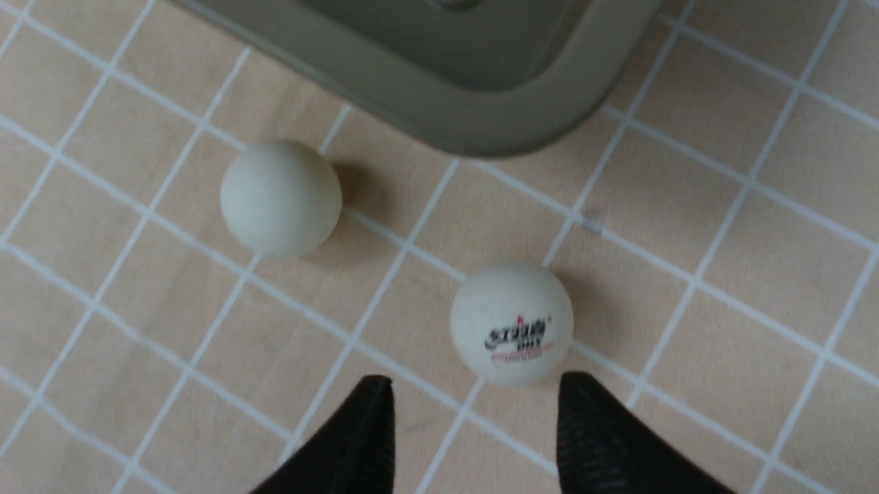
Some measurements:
open gripper how much for the matte white plastic ball at (282,191)? Tell me briefly.
Roughly 39 mm.
